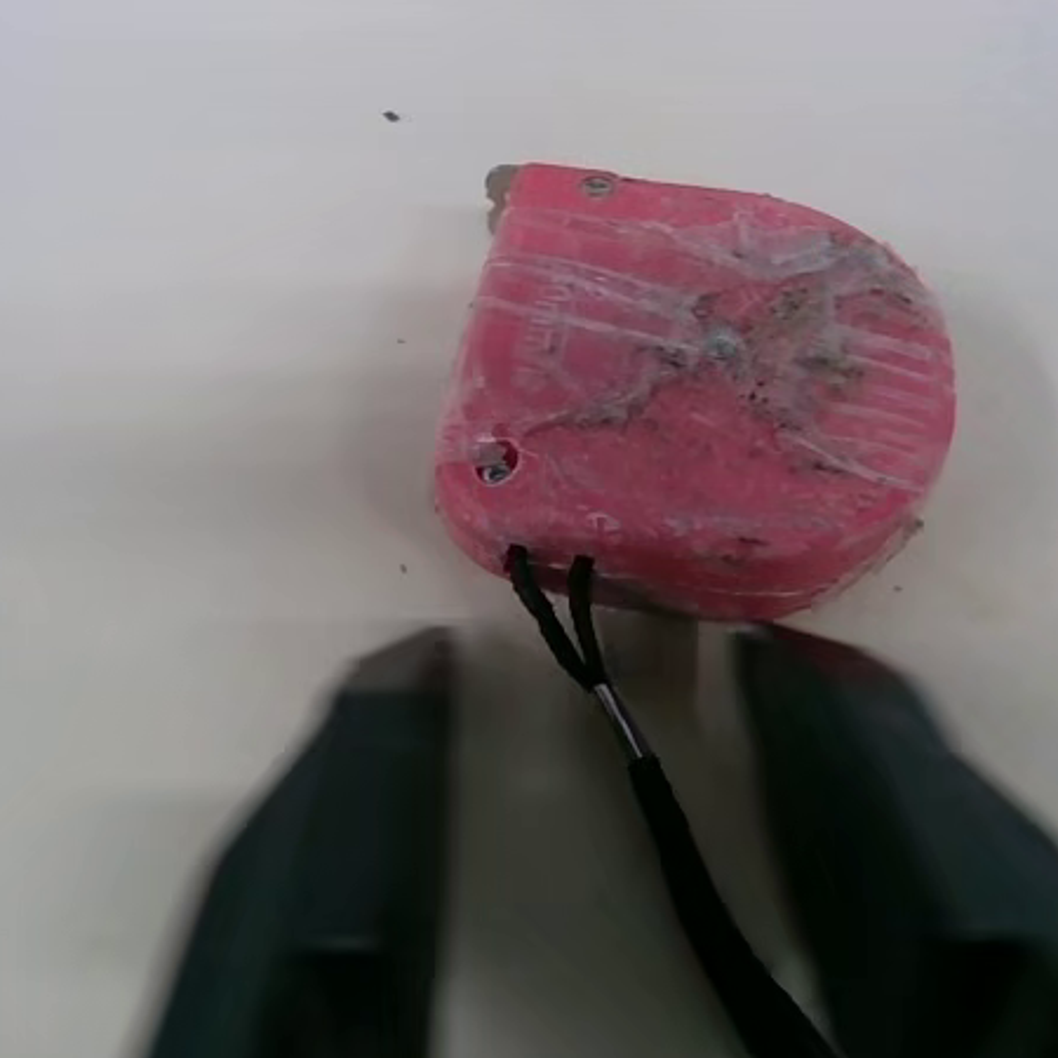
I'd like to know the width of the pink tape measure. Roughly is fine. 54 millimetres
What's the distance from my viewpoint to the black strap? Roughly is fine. 93 millimetres
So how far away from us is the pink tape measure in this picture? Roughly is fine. 101 millimetres
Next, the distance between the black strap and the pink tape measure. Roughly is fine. 47 millimetres
